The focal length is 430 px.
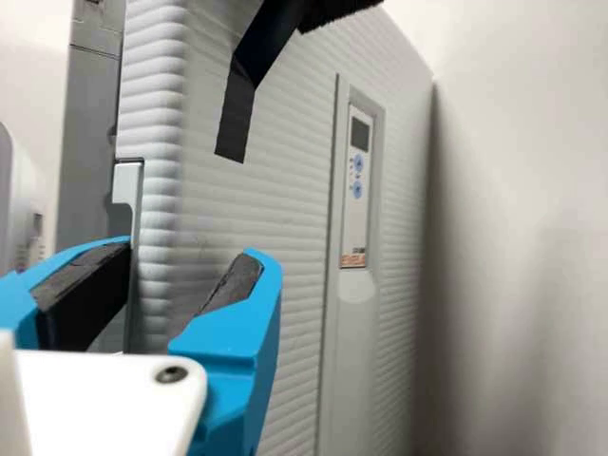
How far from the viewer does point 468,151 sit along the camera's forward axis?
350 mm

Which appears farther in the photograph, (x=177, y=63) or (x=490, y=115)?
(x=490, y=115)

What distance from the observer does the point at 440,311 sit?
0.35 metres

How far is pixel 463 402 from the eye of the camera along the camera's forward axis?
33.5 cm

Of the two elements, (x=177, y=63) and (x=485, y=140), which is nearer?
(x=177, y=63)

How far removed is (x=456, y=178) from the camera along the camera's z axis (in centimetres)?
35.1

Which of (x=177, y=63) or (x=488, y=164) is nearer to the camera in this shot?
(x=177, y=63)

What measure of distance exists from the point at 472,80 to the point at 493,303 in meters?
0.18

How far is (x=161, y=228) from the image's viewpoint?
0.12 m

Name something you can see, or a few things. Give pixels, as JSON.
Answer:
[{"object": "notch", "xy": [129, 182]}]

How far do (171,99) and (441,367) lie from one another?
30.2cm

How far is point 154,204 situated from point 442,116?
294 millimetres

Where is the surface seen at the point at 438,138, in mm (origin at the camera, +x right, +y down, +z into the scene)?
(111, -74, 356)

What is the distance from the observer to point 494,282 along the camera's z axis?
0.33 m

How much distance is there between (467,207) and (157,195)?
0.28 metres

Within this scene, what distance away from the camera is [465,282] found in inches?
13.48

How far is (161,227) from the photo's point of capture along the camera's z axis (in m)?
0.12

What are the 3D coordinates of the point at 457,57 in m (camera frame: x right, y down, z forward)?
(0.128, -0.141, 0.358)
